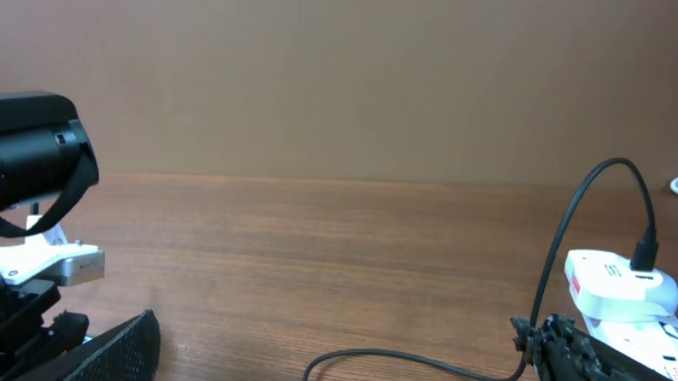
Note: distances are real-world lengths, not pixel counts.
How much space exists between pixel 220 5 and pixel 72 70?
0.315 m

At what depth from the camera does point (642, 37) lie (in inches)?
19.21

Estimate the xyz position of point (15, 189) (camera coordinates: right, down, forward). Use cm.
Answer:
(-18.1, 0.0, 22.1)

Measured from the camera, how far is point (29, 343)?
0.778 ft

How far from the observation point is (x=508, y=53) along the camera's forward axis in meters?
0.529

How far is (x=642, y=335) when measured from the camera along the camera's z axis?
0.282 metres

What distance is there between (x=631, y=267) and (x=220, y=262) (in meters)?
0.404

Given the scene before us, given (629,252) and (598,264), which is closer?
(598,264)

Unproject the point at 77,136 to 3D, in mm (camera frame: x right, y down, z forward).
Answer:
(-164, -34, 248)

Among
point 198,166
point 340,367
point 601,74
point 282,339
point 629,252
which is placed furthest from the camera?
point 198,166

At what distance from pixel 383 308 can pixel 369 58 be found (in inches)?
14.44

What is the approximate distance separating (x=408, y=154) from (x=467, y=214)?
14.4cm

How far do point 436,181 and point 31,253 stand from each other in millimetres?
518

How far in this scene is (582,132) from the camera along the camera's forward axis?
1.815ft

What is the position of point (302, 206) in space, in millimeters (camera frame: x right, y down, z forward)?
(-54, 24, 579)

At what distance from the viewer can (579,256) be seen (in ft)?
1.146

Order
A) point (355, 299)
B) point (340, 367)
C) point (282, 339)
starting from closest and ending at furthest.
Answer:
1. point (340, 367)
2. point (282, 339)
3. point (355, 299)

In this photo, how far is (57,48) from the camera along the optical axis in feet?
2.235

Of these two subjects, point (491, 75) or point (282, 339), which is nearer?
point (282, 339)

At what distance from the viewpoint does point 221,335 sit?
349 mm

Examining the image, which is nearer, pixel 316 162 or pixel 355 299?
pixel 355 299

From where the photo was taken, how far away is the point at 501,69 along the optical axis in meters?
0.540

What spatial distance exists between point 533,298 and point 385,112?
343 mm
